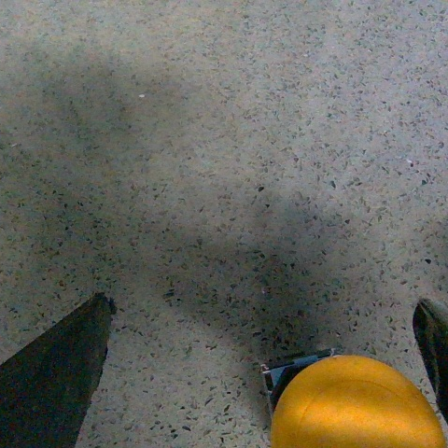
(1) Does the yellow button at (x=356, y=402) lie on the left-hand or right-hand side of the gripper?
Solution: Right.
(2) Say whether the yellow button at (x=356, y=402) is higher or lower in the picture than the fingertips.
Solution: Lower.
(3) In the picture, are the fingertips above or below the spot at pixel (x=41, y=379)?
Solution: Above.
